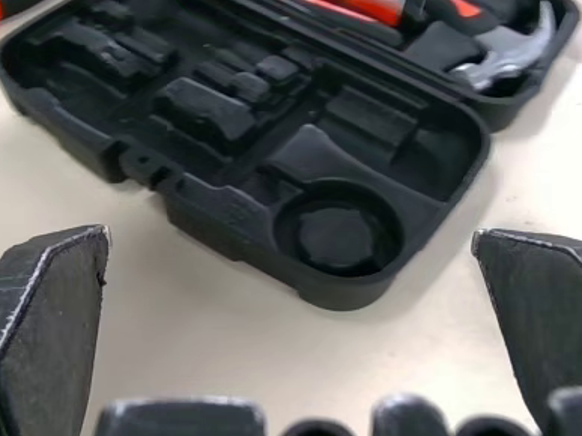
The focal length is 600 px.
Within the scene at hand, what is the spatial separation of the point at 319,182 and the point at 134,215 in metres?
0.086

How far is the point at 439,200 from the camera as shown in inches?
10.87

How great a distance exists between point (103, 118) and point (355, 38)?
0.461 ft

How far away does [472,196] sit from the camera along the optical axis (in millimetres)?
281

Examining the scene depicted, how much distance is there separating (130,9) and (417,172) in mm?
197

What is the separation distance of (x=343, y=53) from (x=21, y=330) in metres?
0.277

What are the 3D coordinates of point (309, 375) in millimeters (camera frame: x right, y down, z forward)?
(7, 60, 224)

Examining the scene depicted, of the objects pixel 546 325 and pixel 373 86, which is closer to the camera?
pixel 546 325

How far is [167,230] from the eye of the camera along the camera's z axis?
0.866 ft

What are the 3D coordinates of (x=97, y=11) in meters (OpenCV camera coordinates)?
(-0.114, -0.122, 0.344)

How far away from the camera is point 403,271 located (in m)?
0.255

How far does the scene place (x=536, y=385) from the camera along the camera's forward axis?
8.4 cm

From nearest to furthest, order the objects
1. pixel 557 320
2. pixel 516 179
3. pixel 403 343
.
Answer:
1. pixel 557 320
2. pixel 403 343
3. pixel 516 179

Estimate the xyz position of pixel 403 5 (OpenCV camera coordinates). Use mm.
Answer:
(67, -127, 359)

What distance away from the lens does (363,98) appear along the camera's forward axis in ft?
1.023

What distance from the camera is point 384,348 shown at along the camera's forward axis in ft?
0.763

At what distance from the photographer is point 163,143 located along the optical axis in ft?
0.948

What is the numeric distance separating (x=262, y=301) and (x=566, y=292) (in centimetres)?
17.4

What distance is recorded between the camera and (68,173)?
0.284 m

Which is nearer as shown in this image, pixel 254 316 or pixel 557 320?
pixel 557 320

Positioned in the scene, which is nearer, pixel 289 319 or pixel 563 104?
pixel 289 319

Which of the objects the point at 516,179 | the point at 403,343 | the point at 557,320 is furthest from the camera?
the point at 516,179

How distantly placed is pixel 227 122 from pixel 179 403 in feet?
0.805
